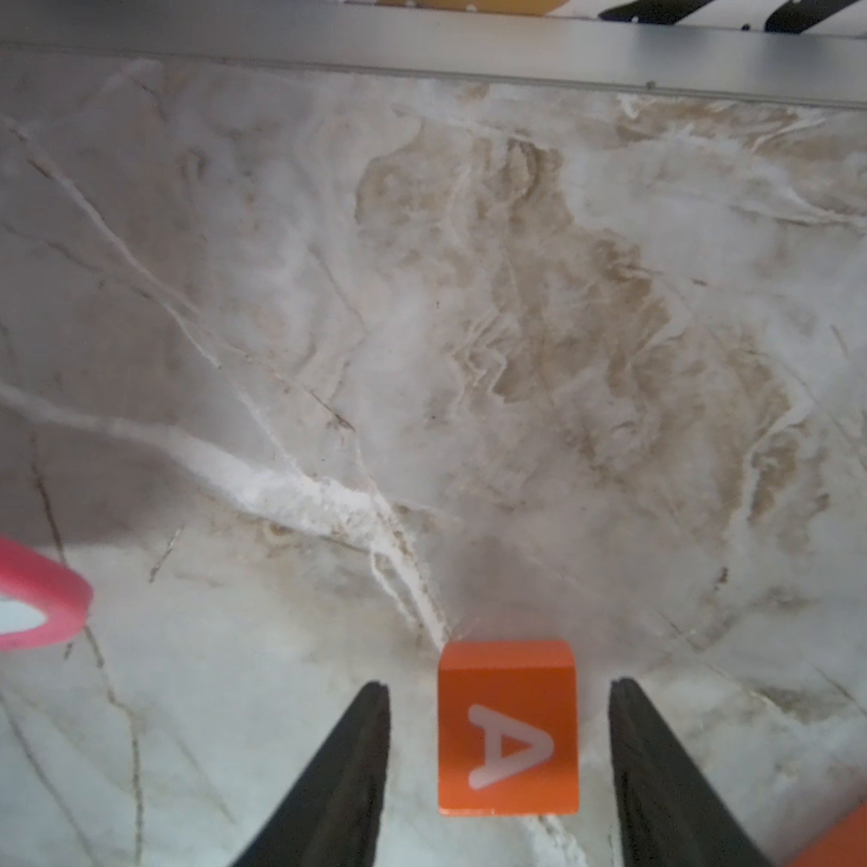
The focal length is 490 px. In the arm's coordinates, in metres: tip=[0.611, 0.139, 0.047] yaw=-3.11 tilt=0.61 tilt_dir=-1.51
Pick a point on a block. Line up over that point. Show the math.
Block: pixel (508, 684)
Where the gripper would land: (505, 692)
Error right in the image: about 0.001 m
Error up in the image: about 0.001 m
Image right, in the arm's axes = (cos(yaw), sin(yaw)) = (cos(-3.11), sin(-3.11)) = (-1.000, -0.032)
Image up, in the arm's axes = (-sin(yaw), cos(yaw)) = (0.032, -1.000)
Move = error right * image right + error up * image up = 0.001 * (-1.000, -0.032) + 0.001 * (0.032, -1.000) = (-0.001, -0.001) m
New position = tip + move = (0.611, 0.139) + (-0.001, -0.001) = (0.610, 0.138) m
Distance to move = sqrt((-0.001)^2 + (-0.001)^2) = 0.001 m
Lined up before moving (within 0.02 m)? 0.001 < 0.02, so yes
